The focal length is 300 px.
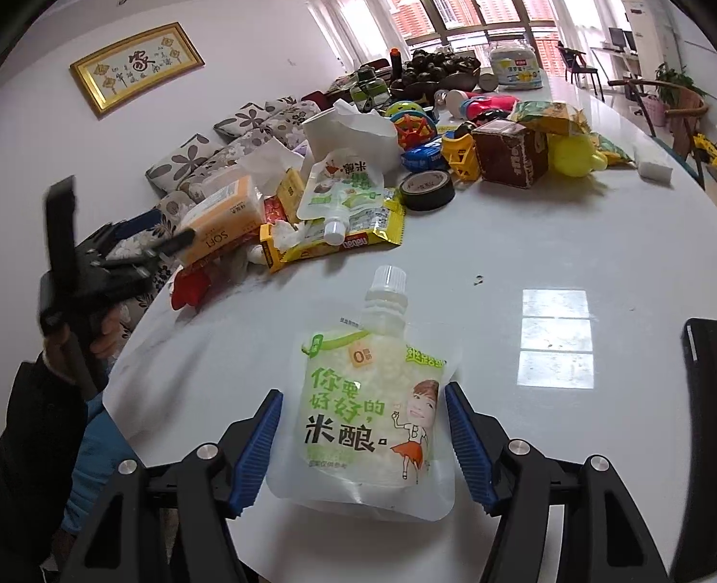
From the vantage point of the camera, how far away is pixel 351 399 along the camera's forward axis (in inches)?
3.72

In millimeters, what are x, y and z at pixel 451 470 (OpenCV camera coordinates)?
(35, 67, 93)

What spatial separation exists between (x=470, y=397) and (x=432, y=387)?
0.04 metres

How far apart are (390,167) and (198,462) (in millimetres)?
329

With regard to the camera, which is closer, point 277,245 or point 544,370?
point 544,370

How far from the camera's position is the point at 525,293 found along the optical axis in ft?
0.52

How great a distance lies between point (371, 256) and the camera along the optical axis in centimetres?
24.0

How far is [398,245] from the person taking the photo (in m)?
0.24

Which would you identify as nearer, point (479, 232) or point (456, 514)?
point (456, 514)

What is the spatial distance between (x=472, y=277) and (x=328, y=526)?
0.17 meters

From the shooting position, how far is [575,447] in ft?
0.29

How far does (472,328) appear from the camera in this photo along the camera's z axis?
0.518 ft

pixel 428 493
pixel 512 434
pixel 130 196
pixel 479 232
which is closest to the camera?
pixel 428 493

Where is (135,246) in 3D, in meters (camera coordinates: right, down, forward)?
(-1.091, -0.252, 1.142)

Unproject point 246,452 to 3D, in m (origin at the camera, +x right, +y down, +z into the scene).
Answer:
(-0.033, 0.046, 0.073)

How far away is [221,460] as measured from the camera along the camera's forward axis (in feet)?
0.22

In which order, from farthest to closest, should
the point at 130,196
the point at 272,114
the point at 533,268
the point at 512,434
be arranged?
the point at 272,114, the point at 130,196, the point at 533,268, the point at 512,434

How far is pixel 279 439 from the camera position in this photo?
0.10m

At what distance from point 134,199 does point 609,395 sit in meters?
1.93

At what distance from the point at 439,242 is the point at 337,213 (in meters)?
0.10

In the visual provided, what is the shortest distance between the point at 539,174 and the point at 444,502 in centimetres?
28.5

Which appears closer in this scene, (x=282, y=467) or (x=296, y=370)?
(x=282, y=467)

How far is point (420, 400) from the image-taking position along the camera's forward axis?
3.93 inches
